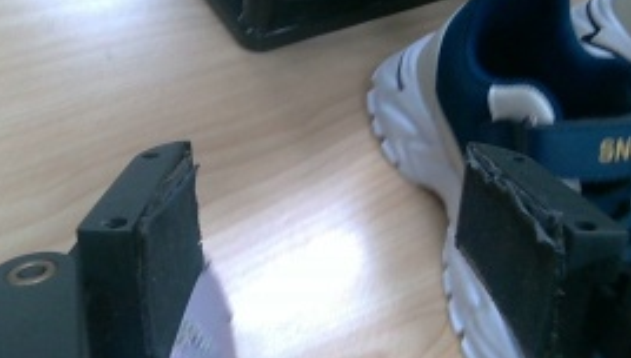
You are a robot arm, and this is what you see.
The distance of the sneaker at (x=516, y=83) from point (x=474, y=20) is about 1.7 inches.
Measured from the camera, the sneaker at (x=516, y=83) is 7.7 inches away.
In this image, the depth of point (x=224, y=335) is roughly 6.9 inches.
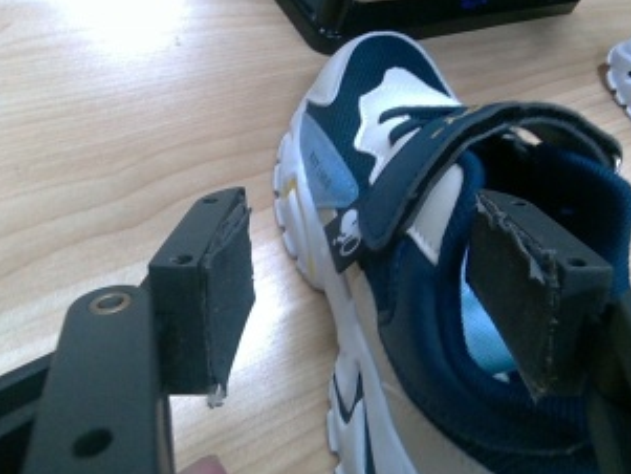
The distance of point (x=34, y=149) from the sneaker at (x=380, y=95) is about 5.7 inches.
Measured from the camera, point (x=91, y=181) is 7.5 inches away.
In this image, the depth of the sneaker at (x=380, y=95) is roughly 7.2 inches.
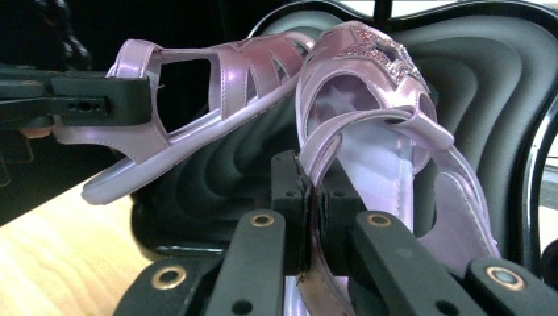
The distance of point (x=107, y=210) from point (x=91, y=244) is about 2.4 inches.
Measured from the camera, point (x=53, y=211) is 16.1 inches away.
In this image, the depth of point (x=107, y=210) is roughly 15.9 inches.
